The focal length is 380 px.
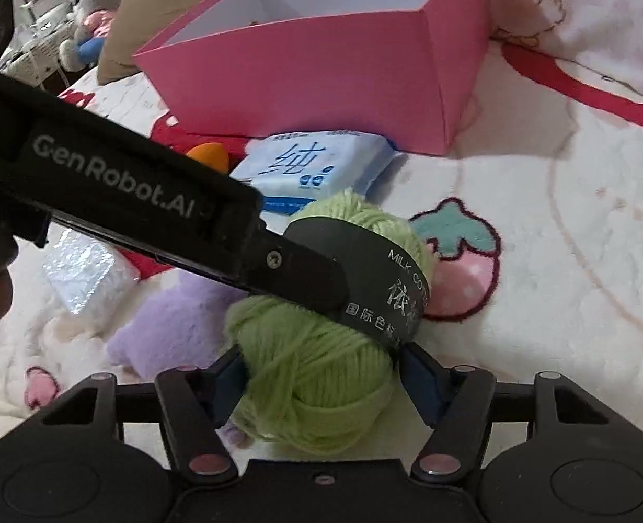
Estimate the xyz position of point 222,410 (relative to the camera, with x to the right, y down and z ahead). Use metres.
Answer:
(-0.027, 0.041, 0.100)

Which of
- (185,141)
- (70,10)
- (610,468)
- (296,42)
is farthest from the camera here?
(70,10)

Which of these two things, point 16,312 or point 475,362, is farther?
point 16,312

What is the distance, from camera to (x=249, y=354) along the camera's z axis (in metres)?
0.124

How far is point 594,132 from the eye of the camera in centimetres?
21.6

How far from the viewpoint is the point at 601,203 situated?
185 mm

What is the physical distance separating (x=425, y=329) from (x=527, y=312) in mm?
51

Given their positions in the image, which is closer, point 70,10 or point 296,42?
point 296,42

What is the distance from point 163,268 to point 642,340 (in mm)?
298

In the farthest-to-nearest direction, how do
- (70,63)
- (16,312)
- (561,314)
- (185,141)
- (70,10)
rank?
(70,10), (70,63), (185,141), (16,312), (561,314)

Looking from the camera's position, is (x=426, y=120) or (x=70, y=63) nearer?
(x=426, y=120)

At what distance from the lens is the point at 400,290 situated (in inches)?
5.23

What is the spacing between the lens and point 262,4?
411 millimetres

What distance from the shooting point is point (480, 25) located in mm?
273

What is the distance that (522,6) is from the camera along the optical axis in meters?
0.270

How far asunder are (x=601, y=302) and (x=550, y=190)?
0.258 ft

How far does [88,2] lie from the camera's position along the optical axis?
0.915 m

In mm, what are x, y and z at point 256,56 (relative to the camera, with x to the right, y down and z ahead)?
(-46, -143, 245)

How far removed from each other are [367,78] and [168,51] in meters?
0.176

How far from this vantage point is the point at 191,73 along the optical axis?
0.952 ft

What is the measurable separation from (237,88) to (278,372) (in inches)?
9.56

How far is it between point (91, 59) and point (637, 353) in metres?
1.426

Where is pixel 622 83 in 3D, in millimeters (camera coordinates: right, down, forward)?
(261, -156, 237)
